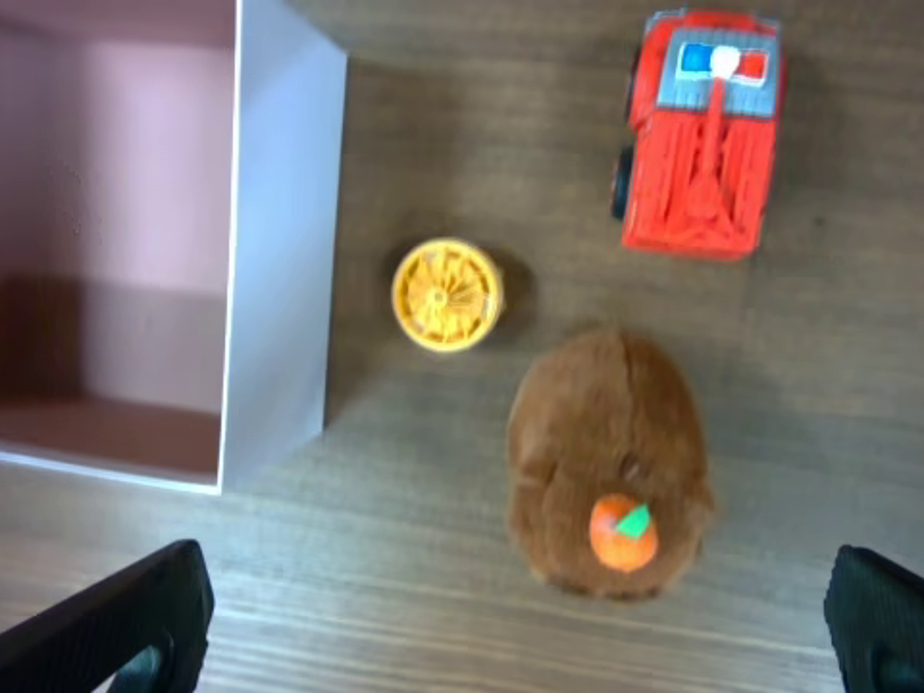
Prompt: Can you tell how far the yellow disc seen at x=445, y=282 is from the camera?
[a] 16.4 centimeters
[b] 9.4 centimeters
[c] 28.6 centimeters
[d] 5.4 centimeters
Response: [c]

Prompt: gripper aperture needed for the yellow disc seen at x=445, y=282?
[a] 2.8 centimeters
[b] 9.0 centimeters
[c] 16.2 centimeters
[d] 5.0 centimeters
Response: [d]

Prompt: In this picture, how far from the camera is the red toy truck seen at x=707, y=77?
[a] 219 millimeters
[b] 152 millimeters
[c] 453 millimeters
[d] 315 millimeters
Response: [a]

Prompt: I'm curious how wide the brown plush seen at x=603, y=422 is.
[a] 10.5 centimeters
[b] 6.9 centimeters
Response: [b]

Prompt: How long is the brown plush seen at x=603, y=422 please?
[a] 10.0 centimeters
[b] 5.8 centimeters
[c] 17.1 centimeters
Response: [a]

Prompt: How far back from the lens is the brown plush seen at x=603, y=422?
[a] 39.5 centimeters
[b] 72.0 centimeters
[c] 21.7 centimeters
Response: [c]

